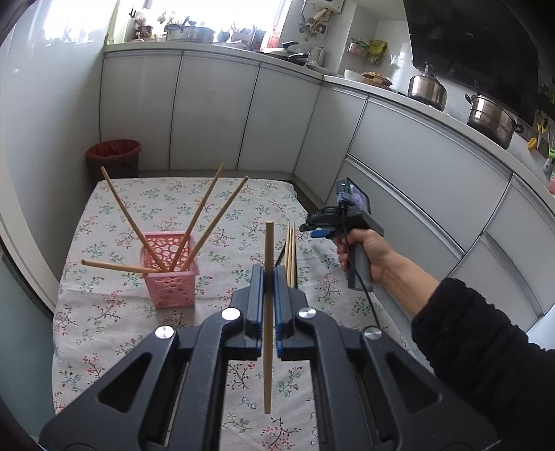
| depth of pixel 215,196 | 55 cm |
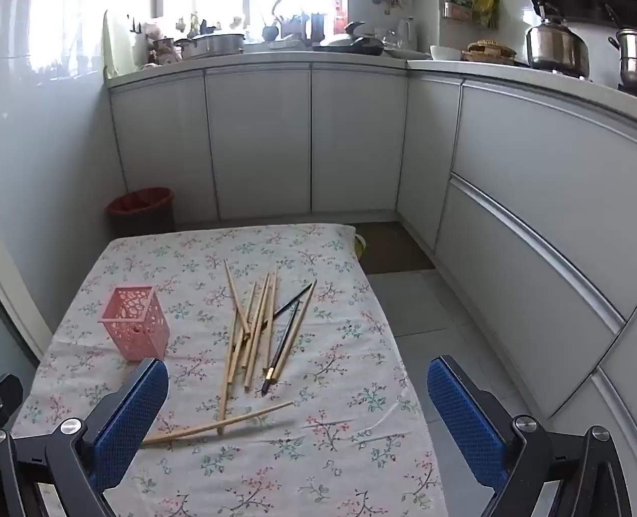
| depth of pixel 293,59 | 98 cm |
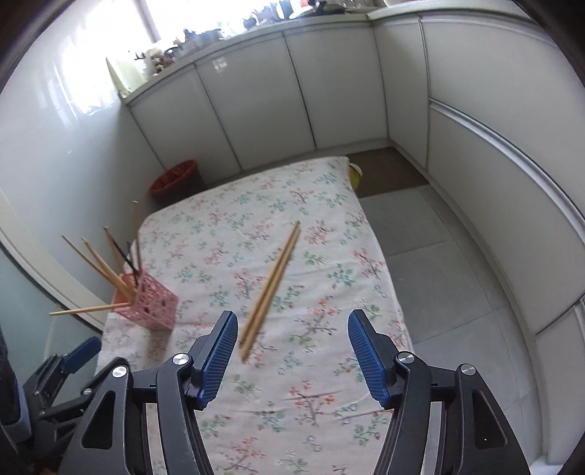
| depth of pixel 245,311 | 33 cm |
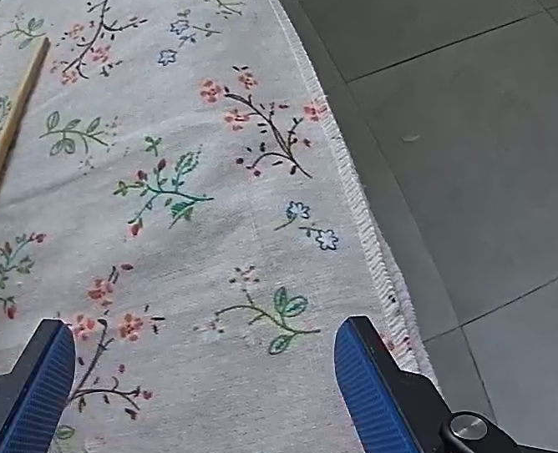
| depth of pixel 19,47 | 25 cm |
